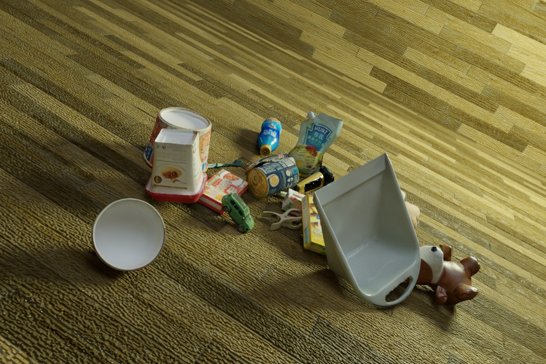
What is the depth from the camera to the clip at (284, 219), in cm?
108.2
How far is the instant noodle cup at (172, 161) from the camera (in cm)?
97.6
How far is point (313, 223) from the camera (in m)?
1.059
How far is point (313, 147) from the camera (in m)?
1.319
